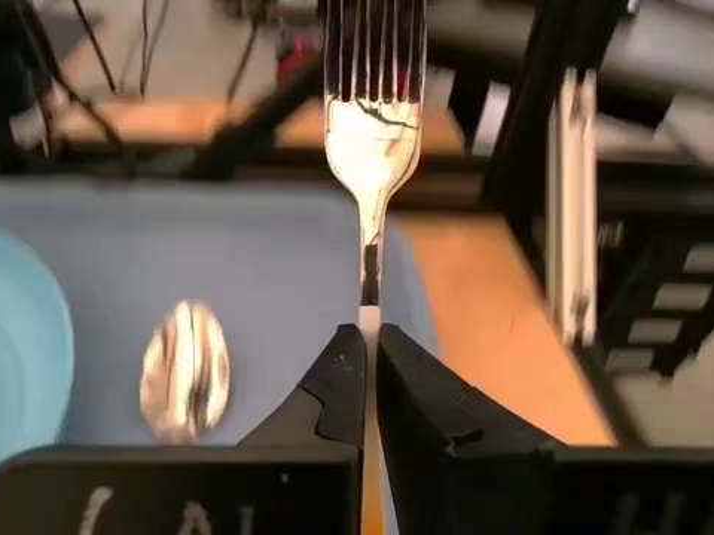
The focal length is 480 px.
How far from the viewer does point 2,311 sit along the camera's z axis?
0.232 m

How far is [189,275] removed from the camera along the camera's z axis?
28.5cm

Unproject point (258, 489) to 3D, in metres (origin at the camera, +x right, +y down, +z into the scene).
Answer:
(-0.007, 0.016, 0.035)

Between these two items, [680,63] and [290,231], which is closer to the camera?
[290,231]

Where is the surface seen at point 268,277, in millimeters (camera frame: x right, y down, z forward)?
(-55, 6, 293)

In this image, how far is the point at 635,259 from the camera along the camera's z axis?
1.286ft

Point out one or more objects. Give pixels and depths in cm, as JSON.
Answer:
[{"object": "tines", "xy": [374, 54], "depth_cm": 10.3}]

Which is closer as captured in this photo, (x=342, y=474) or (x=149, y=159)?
(x=342, y=474)

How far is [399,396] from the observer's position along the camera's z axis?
0.257 feet

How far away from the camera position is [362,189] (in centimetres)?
10.3

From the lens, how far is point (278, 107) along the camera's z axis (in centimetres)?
29.0

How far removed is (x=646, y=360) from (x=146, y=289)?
0.445 meters

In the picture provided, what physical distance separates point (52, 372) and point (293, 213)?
0.567 feet

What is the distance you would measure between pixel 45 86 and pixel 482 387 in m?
0.321

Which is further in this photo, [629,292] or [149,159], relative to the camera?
[629,292]

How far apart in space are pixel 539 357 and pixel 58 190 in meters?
0.316

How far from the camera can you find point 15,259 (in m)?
0.236

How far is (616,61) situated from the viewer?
0.441 meters
